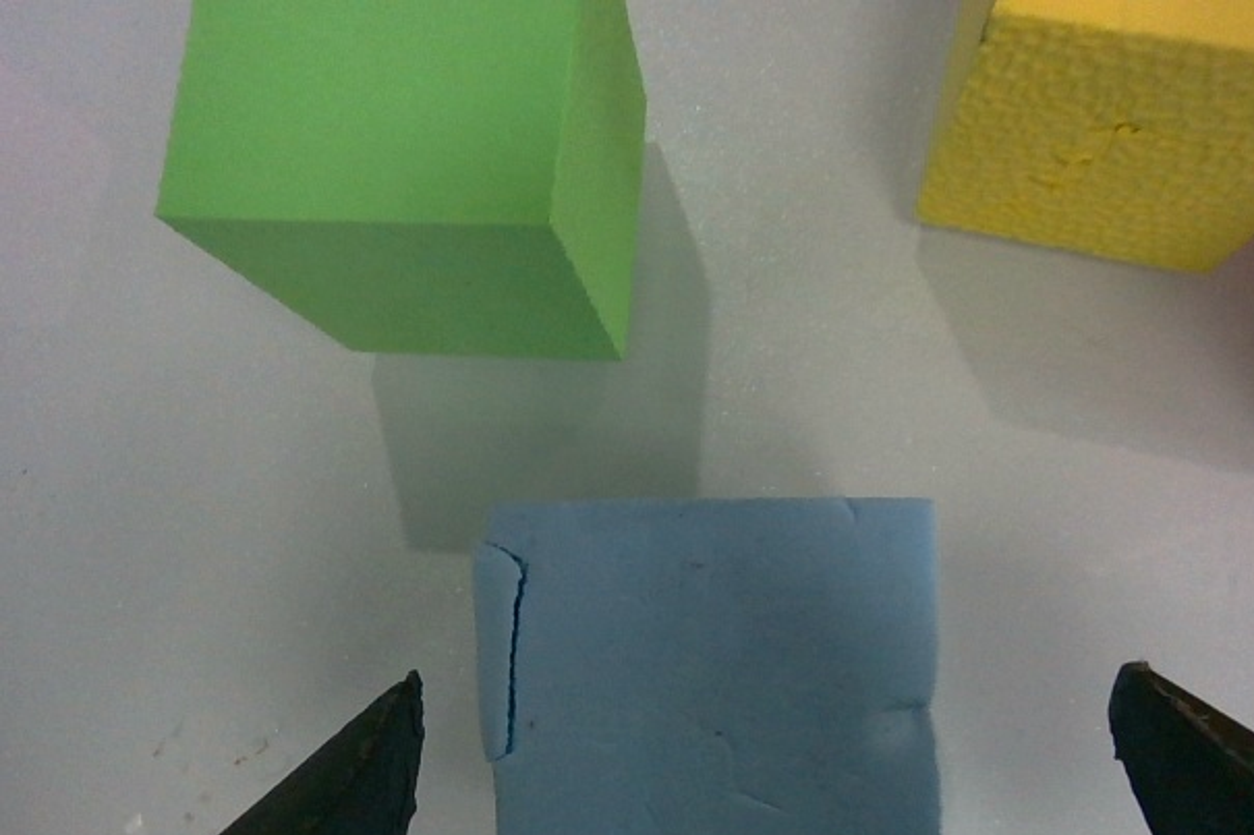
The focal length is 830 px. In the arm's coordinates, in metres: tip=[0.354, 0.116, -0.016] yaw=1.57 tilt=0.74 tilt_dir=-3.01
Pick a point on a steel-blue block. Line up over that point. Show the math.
Steel-blue block: at (716, 734)
Going straight down, the gripper lands at: (731, 691)
Offset right in the picture ≈ -0.002 m
Offset up in the picture ≈ -0.005 m
Picture right, in the arm's axes = (cos(yaw), sin(yaw)) = (cos(1.57), sin(1.57)) = (0.001, 1.000)
Picture up, in the arm's axes = (-sin(yaw), cos(yaw)) = (-1.000, 0.001)
Move = offset right × picture right + offset up × picture up = -0.002 × (0.001, 1.000) + (-0.005) × (-1.000, 0.001) = (0.005, -0.002) m
New position = tip + move = (0.354, 0.116) + (0.005, -0.002) = (0.359, 0.114) m
Distance to move = √(0.005² + (-0.002)²) = 0.005 m
Lined up to begin with (within 0.02 m)? 0.005 < 0.02, so yes
